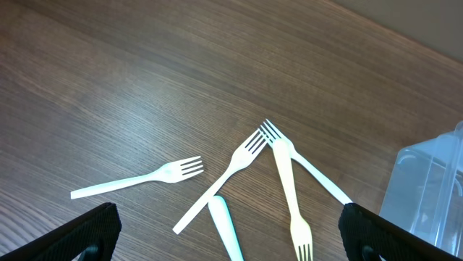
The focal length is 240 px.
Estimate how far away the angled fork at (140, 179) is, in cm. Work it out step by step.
True size ≈ 16.8 cm
Edges: (71, 196), (203, 165)
Size in pixels = √((203 − 71)² + (196 − 165)²) = 136 px
Depth = focal length × true size / size in pixels = 240 × 16.8 / 136 = 29.6 cm
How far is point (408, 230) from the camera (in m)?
0.266
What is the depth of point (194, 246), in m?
0.289
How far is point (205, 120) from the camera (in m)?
0.336
